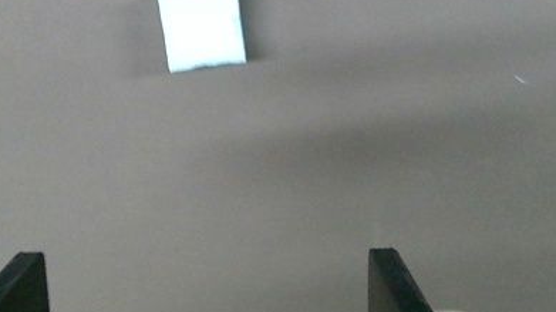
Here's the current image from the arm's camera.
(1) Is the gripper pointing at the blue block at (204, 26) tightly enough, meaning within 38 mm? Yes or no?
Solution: no
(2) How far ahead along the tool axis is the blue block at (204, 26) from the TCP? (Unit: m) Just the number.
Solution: 0.261
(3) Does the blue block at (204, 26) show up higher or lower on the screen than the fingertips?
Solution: higher
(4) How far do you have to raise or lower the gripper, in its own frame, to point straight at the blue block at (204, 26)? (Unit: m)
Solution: 0.078 up
